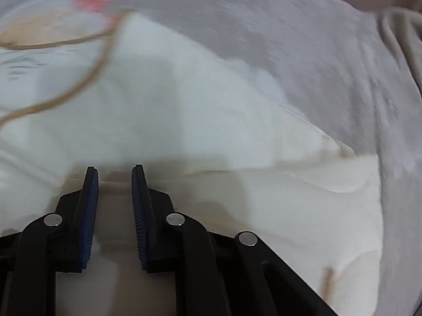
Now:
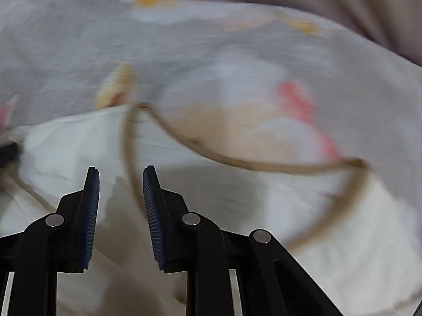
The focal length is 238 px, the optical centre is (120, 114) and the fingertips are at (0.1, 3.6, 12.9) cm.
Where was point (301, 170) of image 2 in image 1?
[84, 39]
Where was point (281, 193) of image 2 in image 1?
[63, 56]
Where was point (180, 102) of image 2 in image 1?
[6, 22]
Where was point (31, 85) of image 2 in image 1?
out of view
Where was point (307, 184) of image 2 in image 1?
[88, 46]
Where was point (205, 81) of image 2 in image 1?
[26, 6]
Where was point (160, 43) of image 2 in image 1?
out of view
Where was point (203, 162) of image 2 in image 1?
[10, 53]
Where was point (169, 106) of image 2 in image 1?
out of view
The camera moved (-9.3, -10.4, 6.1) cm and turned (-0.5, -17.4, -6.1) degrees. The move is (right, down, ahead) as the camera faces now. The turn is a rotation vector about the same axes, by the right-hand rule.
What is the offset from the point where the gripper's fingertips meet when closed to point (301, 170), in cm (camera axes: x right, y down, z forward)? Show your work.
Same point in image 1: (84, 39)
Lens distortion: too large to triangulate
Estimated depth ≈ 12.9 cm
Right of the camera ≈ 12.9 cm
Down from the camera ≈ 4.0 cm
From the fingertips = (right, down, depth) − fingertips = (12.9, 4.0, 12.9) − (0.1, 3.6, 12.9) = (12.8, 0.4, 0.0) cm
Between the fingers? no
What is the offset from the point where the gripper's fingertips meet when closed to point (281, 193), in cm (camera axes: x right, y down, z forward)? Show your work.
Same point in image 1: (63, 56)
Lens distortion: too large to triangulate
Estimated depth ≈ 12.6 cm
Right of the camera ≈ 10.9 cm
Down from the camera ≈ 5.3 cm
From the fingertips = (right, down, depth) − fingertips = (10.9, 5.3, 12.6) − (0.1, 3.6, 12.9) = (10.8, 1.7, -0.3) cm
Between the fingers? no
